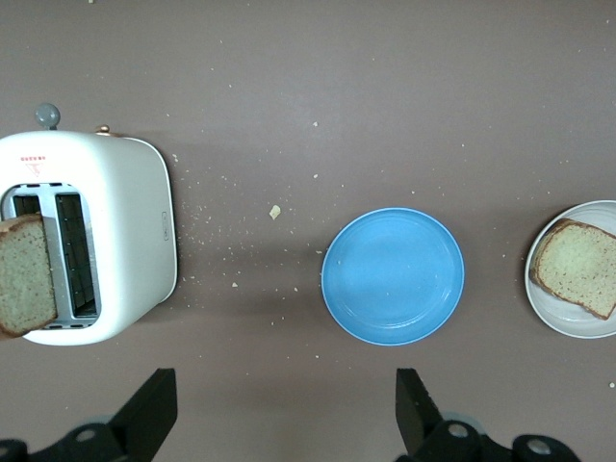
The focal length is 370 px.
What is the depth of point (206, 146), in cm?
50.9
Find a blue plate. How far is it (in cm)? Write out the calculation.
Location: (392, 276)
Opposite edges: (321, 276), (463, 276)
Size in the image = 463 - 321 = 142 px
Real size ≈ 19.7 cm
Depth = focal length × real size / size in the image = 370 × 19.7 / 142 = 51.3 cm
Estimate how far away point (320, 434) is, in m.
0.585
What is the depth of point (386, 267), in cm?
53.2
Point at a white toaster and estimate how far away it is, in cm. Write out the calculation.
Location: (99, 188)
Opposite edges: (78, 133), (98, 341)
Size in the image = √((98 - 78)² + (341 - 133)²) = 209 px
Real size ≈ 21.1 cm
Depth = focal length × real size / size in the image = 370 × 21.1 / 209 = 37.4 cm
